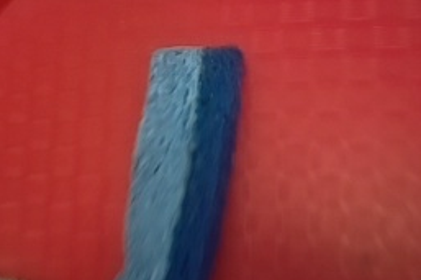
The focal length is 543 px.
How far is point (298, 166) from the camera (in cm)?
16.5
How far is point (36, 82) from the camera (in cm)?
18.5
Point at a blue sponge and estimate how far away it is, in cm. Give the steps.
Pixel: (181, 193)
Edges: (132, 183), (227, 201)
Apparent span = sqrt((227 - 132)^2 + (201 - 183)^2) = 97 px
Physical span ≈ 3.0 cm
Distance from the camera = focal length * physical span / apparent span = 543 * 3.0 / 97 = 16.8 cm
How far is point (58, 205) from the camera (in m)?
0.180
